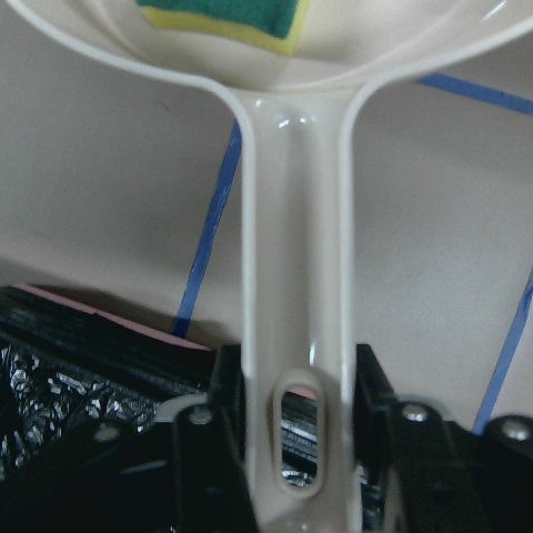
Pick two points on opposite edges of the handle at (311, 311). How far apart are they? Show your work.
Real size ≈ 2.9 cm
Endpoints: (245, 311), (351, 311)
Apparent size = 351 − 245 = 106 px
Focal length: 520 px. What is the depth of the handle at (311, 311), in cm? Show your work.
Distance from the camera = focal length × real size ÷ apparent size = 520 × 2.9 ÷ 106 = 14.2 cm
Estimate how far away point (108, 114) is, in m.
0.352
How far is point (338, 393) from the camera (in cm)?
14.3
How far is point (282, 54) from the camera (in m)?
0.185
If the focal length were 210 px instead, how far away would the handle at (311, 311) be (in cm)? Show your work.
Distance from the camera = focal length × real size ÷ apparent size = 210 × 2.9 ÷ 106 = 5.7 cm
